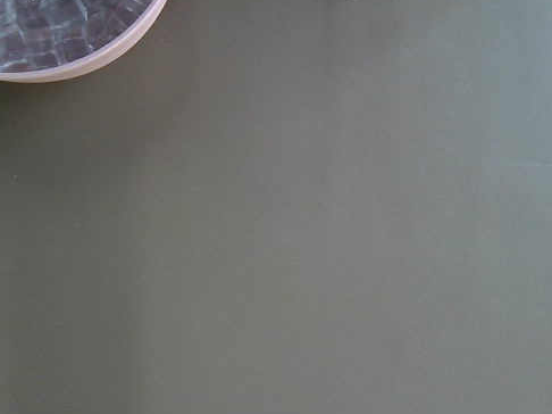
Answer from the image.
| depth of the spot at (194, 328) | 39 centimetres |
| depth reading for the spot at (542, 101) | 42 centimetres |
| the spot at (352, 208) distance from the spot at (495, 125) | 13 centimetres |
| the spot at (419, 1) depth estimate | 41 centimetres |
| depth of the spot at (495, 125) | 41 centimetres |
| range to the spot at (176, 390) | 39 centimetres |
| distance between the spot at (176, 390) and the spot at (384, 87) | 28 centimetres |
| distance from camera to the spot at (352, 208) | 40 centimetres |
